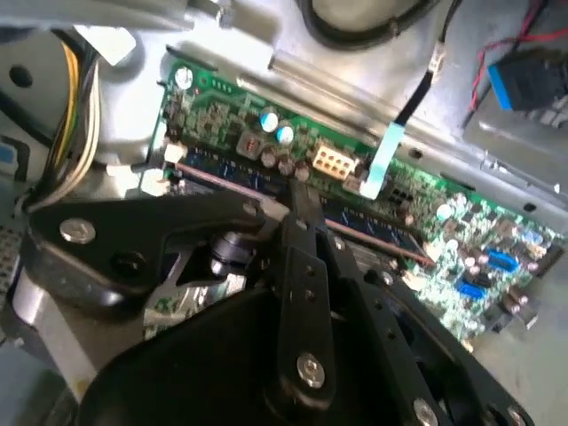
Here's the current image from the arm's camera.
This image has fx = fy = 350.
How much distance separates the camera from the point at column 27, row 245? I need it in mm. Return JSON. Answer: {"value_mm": 65}
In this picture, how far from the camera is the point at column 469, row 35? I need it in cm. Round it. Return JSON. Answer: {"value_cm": 16}
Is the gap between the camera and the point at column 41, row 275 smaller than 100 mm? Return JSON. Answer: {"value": true}
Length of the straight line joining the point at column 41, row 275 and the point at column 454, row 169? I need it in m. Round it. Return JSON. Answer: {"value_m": 0.20}
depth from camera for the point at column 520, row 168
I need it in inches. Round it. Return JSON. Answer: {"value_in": 6}
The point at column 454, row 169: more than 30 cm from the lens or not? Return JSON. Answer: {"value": false}
